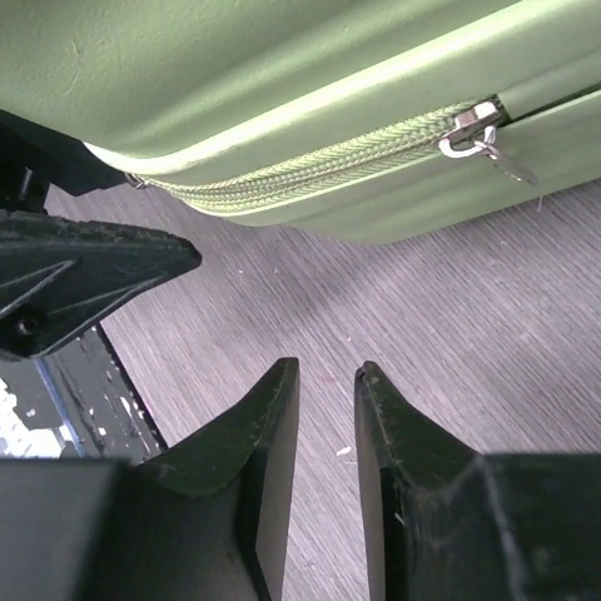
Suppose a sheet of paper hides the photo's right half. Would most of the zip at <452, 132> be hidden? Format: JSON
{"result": "yes"}
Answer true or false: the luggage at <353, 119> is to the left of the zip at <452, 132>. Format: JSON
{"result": "true"}
